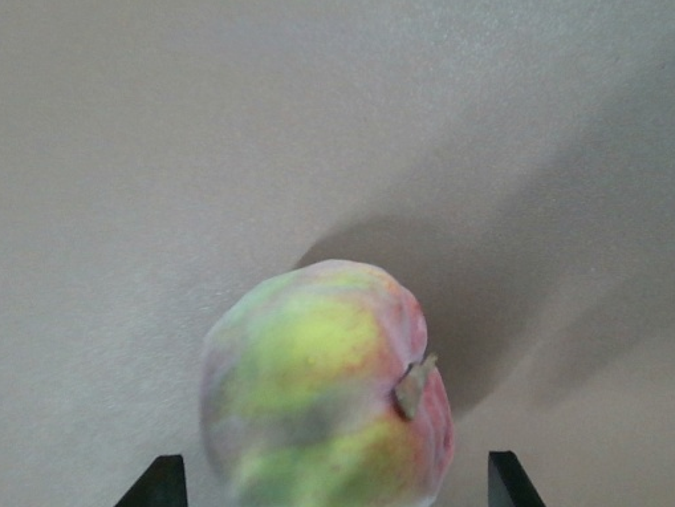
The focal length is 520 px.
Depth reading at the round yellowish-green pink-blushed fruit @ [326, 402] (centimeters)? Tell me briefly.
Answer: About 10.8 cm.
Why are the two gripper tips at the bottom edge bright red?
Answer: The gripper tips at the bottom edge are actually black, not red.
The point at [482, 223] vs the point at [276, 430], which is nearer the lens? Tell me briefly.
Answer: The point at [276, 430] sits closer.
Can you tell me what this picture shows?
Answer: A round, apple-like fruit in yellow-green and pink with a short stem sits against a plain greyish surface, casting a shadow, with two dark gripper tips at the bottom edge.
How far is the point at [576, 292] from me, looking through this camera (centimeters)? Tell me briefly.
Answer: I'd estimate 16.3 cm.
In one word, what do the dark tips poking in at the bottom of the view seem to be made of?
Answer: Plastic
